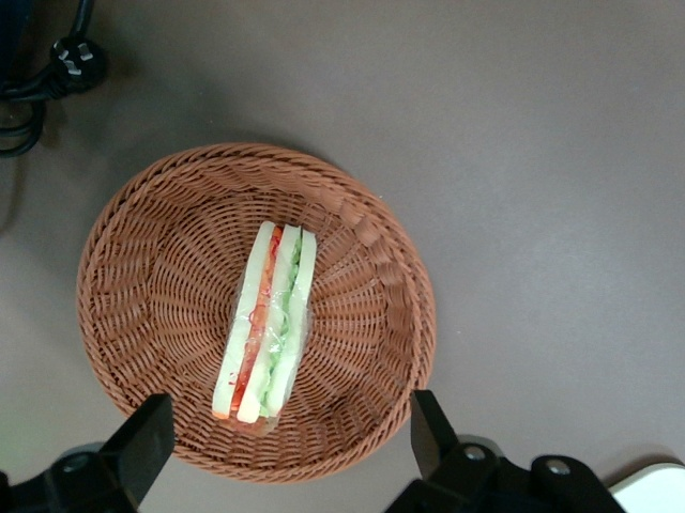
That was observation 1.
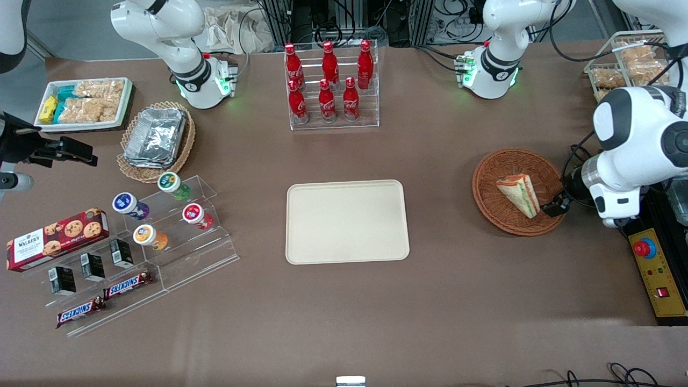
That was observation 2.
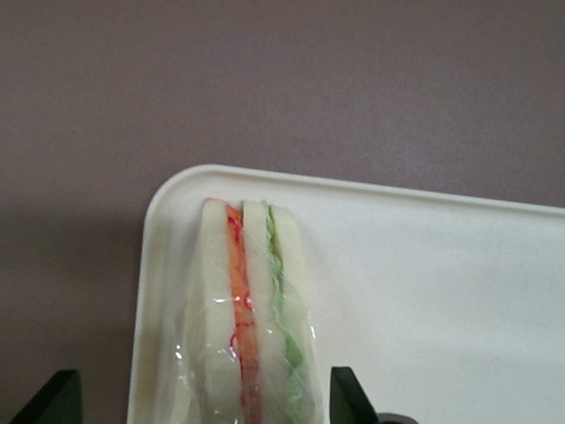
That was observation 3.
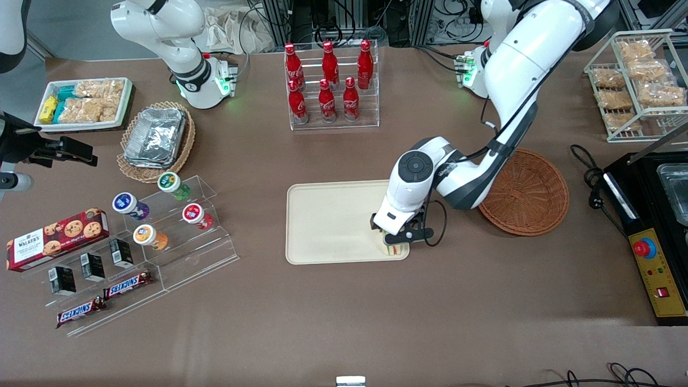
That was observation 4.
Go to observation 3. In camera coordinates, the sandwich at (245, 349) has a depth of 18 centimetres.
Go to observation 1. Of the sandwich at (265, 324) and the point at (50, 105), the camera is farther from the point at (50, 105).
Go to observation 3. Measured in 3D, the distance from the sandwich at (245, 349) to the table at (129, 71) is 16 centimetres.
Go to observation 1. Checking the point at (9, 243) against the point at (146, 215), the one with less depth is the point at (146, 215).
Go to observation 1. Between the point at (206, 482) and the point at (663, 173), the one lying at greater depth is the point at (206, 482).
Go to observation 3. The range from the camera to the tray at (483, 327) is 25 centimetres.
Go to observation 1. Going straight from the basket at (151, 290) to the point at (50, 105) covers 18 centimetres.
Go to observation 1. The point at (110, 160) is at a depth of 36 centimetres.
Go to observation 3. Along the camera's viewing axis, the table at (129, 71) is 23 centimetres out.
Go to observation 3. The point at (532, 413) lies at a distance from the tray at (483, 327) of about 6 centimetres.
